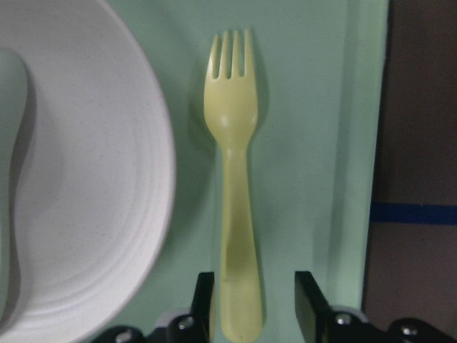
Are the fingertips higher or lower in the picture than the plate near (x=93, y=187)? lower
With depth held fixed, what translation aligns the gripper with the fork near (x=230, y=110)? left by 1.2 centimetres and up by 8.7 centimetres
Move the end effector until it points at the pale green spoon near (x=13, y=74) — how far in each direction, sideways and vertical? left by 11.6 centimetres and up by 10.4 centimetres
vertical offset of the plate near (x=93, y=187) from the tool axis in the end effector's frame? up by 4.8 centimetres
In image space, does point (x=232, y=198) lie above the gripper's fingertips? yes
